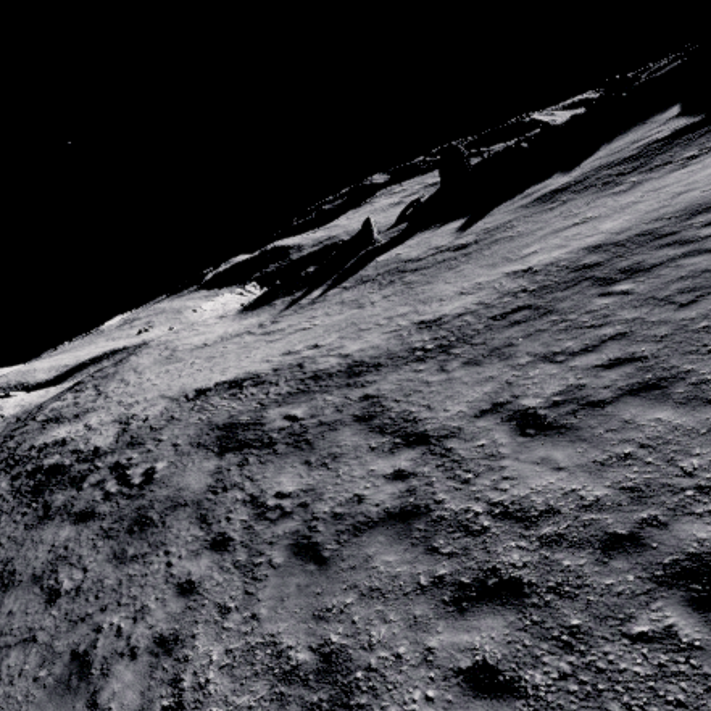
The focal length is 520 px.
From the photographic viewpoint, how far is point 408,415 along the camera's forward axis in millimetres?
10730

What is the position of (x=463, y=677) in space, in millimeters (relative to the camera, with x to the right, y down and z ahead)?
(1061, 3163, 4884)

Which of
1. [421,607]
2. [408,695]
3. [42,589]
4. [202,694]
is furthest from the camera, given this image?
[42,589]

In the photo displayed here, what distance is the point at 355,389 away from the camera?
13.6 m

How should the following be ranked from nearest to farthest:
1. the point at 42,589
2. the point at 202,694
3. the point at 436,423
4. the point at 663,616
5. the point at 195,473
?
the point at 663,616, the point at 202,694, the point at 436,423, the point at 42,589, the point at 195,473

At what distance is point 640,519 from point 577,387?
3.40 metres

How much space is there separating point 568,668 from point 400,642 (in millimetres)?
1871

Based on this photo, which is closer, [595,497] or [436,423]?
[595,497]

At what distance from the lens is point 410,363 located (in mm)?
13578

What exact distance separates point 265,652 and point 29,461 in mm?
18552

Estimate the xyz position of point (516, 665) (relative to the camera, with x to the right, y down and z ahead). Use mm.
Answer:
(1534, 2945, 4729)

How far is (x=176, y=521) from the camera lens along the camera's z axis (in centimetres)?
1119

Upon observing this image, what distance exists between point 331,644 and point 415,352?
9.13 meters

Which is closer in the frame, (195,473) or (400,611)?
(400,611)

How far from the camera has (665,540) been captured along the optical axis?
5.08 m

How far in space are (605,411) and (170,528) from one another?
8.94m

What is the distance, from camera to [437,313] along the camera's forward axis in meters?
17.2

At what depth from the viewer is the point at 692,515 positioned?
5189mm

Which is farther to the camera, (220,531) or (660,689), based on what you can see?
(220,531)

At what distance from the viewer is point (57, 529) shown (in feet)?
44.7

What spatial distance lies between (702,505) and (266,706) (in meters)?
5.29

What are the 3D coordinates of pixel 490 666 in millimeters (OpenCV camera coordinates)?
(1319, 3029, 4844)

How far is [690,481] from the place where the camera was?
5608 mm
